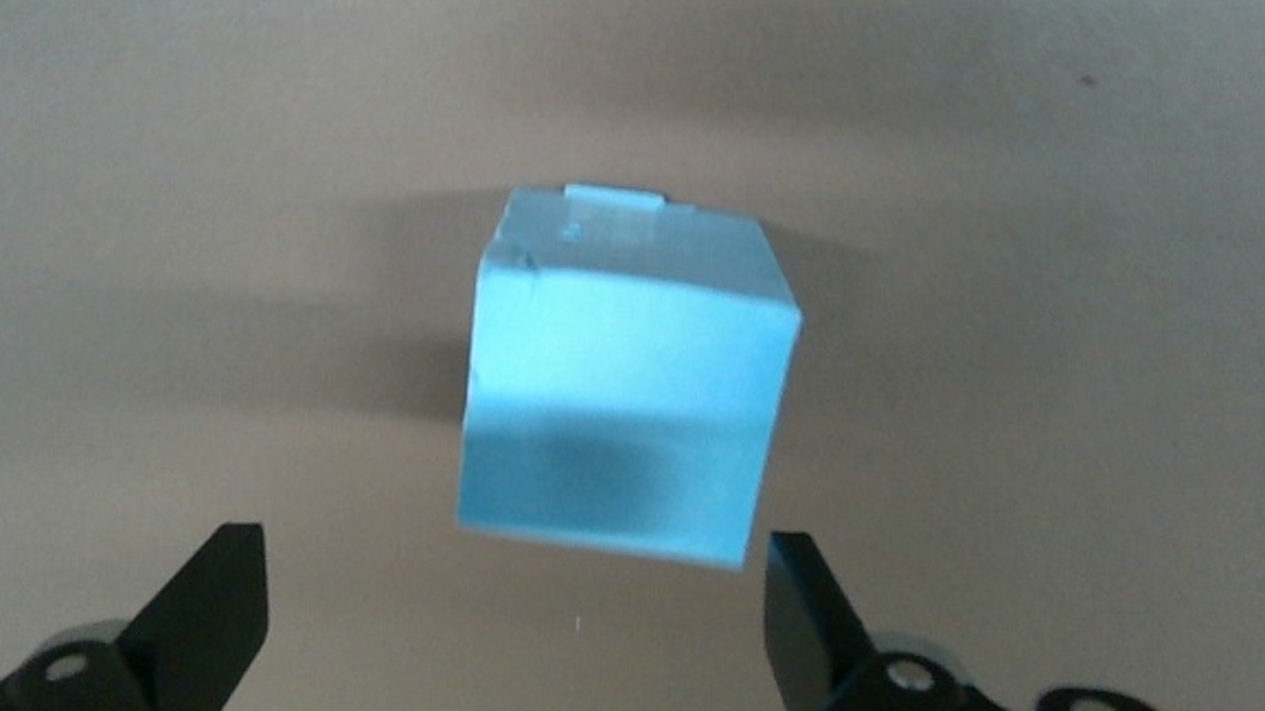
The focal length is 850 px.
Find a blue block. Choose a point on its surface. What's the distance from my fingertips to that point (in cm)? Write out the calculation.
Where the fingertips would meet: pixel (516, 581), depth ≈ 16.4 cm
Blue block: pixel (634, 332), depth ≈ 15.2 cm
Ahead = object depth - fingertip depth = 15.2 - 16.4 = -1.2 cm
Right of the fingertips ≈ 2.2 cm
Down from the fingertips ≈ -4.9 cm
Total distance = √(ahead² + right² + down²) = √((-1.2)² + 2.2² + (-4.9)²) = 5.5 cm
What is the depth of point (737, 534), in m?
0.17
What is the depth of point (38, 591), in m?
0.26
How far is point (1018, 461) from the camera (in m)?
0.23
